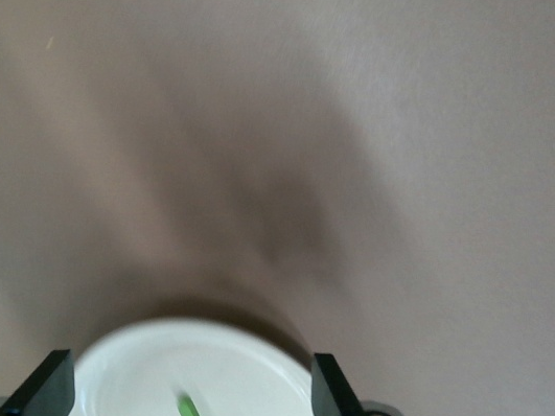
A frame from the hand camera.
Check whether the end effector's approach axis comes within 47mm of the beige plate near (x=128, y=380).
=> No
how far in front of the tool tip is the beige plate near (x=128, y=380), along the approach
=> Roughly 0.107m
